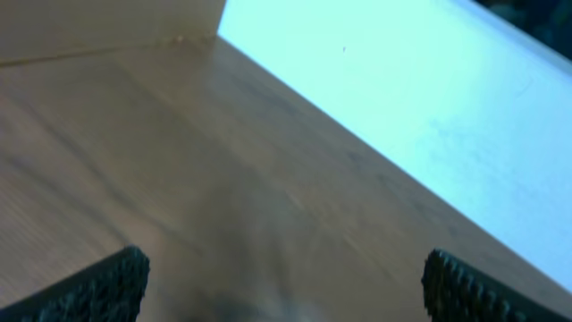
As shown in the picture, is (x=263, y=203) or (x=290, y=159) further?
(x=290, y=159)

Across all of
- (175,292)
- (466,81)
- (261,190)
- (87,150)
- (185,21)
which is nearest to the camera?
(175,292)

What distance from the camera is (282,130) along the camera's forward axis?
25.38 inches

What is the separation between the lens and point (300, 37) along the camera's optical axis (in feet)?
2.385

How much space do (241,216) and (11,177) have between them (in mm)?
287

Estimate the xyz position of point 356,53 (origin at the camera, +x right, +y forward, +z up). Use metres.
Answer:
(0.161, 0.687, 0.256)

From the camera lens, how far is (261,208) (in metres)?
0.472

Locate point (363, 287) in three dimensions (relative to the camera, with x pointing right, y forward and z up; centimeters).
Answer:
(11.7, 45.1, -19.7)

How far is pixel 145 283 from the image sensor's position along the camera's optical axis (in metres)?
0.095

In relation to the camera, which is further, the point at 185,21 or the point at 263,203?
the point at 185,21

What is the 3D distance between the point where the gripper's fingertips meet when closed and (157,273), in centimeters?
30.6

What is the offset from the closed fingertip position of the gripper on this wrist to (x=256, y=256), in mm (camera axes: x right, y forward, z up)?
(-43, 315, -101)

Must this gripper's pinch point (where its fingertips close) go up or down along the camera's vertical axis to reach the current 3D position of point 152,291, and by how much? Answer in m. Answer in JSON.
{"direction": "down", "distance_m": 0.113}

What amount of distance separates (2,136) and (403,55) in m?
0.714

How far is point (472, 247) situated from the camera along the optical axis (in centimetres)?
65.3

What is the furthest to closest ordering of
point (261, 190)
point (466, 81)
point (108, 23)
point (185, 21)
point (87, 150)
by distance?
point (185, 21)
point (466, 81)
point (108, 23)
point (261, 190)
point (87, 150)

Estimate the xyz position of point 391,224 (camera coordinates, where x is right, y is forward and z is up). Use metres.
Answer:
(0.208, 0.586, -0.127)

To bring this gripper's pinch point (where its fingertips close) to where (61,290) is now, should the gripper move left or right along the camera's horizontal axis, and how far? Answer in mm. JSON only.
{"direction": "left", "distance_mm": 49}

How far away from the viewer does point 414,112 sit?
68.8 cm

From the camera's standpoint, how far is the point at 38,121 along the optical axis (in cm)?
40.8

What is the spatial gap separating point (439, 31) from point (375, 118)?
0.231m

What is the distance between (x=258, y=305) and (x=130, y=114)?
1.205 feet

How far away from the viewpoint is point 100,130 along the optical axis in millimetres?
442

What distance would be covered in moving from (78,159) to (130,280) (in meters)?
0.392

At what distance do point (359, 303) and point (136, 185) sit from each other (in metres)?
0.365

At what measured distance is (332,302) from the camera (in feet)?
1.345
